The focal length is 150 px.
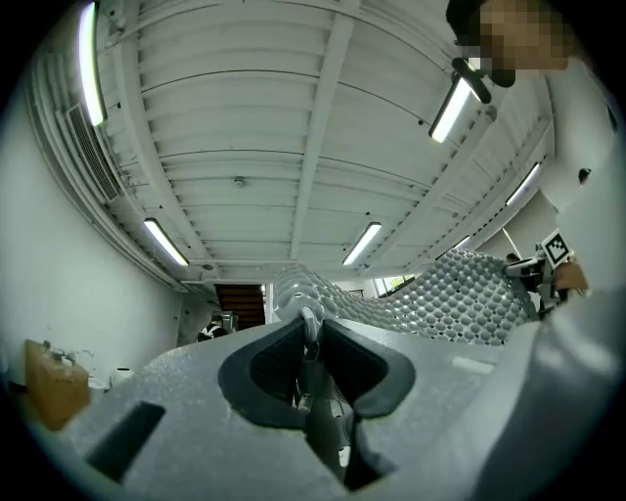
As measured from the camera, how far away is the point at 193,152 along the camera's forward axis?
1036 millimetres

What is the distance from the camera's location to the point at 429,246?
10.697ft

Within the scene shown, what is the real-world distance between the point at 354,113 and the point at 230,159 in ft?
3.980

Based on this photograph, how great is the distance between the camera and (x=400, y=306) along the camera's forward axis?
0.746 feet

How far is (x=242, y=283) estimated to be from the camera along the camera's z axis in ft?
10.172

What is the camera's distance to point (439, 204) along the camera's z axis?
2035 mm

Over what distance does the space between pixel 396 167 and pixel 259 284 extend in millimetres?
3601

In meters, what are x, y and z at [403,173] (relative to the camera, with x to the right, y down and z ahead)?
(1.140, -0.909, 1.537)

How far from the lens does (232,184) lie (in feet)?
4.705

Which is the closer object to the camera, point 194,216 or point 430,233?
point 194,216

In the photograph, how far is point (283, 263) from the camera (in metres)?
3.064

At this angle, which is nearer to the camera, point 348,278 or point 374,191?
point 374,191

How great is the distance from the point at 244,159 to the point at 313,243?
170.3 centimetres

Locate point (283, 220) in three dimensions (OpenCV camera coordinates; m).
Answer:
(-0.387, -0.369, 2.003)

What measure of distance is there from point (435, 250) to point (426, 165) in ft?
9.318

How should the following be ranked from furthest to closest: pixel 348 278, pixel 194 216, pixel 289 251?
pixel 348 278
pixel 289 251
pixel 194 216

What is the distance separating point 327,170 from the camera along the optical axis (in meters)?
1.463

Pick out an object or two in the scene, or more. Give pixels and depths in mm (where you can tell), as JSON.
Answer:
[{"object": "ceiling", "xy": [294, 128], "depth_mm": 1064}, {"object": "mat", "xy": [449, 294]}]
